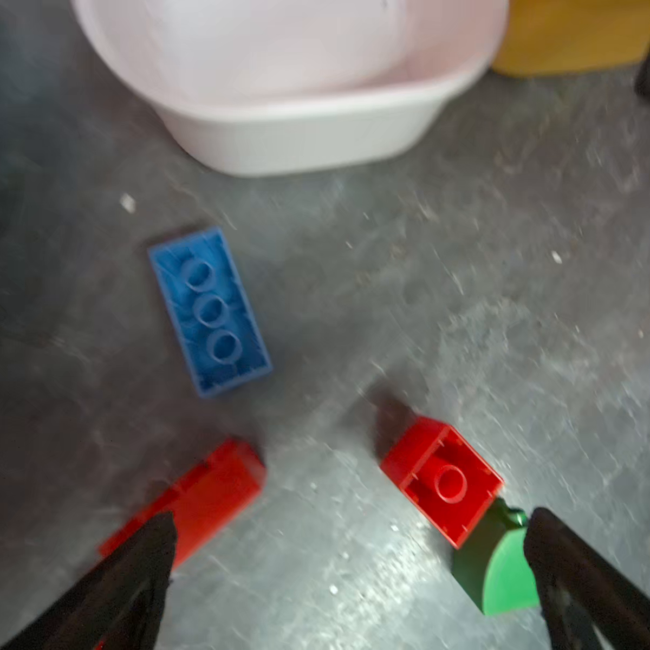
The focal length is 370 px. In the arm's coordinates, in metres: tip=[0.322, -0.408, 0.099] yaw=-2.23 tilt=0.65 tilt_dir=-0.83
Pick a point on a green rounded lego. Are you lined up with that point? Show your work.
Green rounded lego: at (501, 567)
Spot straight below the gripper: (323, 466)
Offset right in the picture ≈ 0.073 m
Offset up in the picture ≈ -0.036 m
Picture right, in the arm's axes = (cos(yaw), sin(yaw)) = (cos(-2.23), sin(-2.23)) = (-0.612, -0.790)
Picture up, in the arm's axes = (-sin(yaw), cos(yaw)) = (0.790, -0.612)
Move = offset right * picture right + offset up * picture up = 0.073 * (-0.612, -0.790) + (-0.036) * (0.790, -0.612) = (-0.073, -0.036) m
Goal = tip + move = (0.322, -0.408) + (-0.073, -0.036) = (0.249, -0.444) m
Distance to move = sqrt((-0.073)^2 + (-0.036)^2) = 0.081 m
Lined up (within 0.02 m)? 0.081 >= 0.02, so no
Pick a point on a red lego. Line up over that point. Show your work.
Red lego: at (442, 483)
Spot straight below the gripper: (323, 466)
Offset right in the picture ≈ 0.047 m
Offset up in the picture ≈ -0.002 m
Picture right, in the arm's axes = (cos(yaw), sin(yaw)) = (cos(-2.23), sin(-2.23)) = (-0.612, -0.790)
Picture up, in the arm's axes = (-sin(yaw), cos(yaw)) = (0.790, -0.612)
Move = offset right * picture right + offset up * picture up = 0.047 * (-0.612, -0.790) + (-0.002) * (0.790, -0.612) = (-0.030, -0.036) m
Goal = tip + move = (0.322, -0.408) + (-0.030, -0.036) = (0.292, -0.444) m
Distance to move = sqrt((-0.030)^2 + (-0.036)^2) = 0.047 m
Lined up before the move (within 0.02 m)? 0.047 >= 0.02, so no
